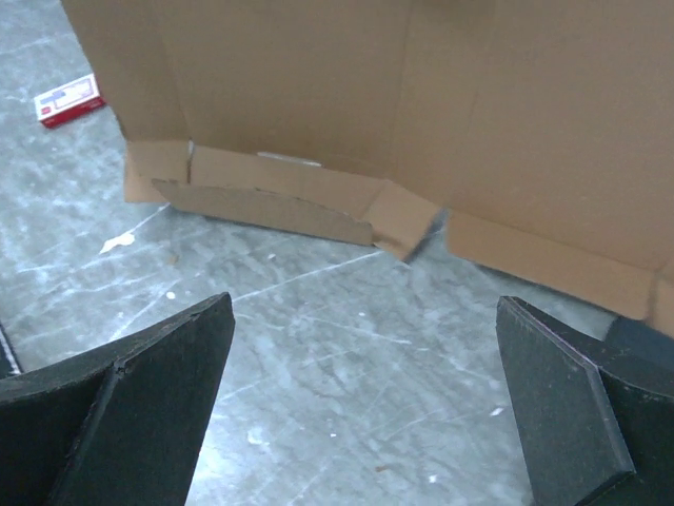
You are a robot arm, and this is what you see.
<question>Looking at the image, how far left or right of the fingertips is the plain brown corrugated cardboard box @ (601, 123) (centimeters)?</question>
<answer>It's 13.8 centimeters right.</answer>
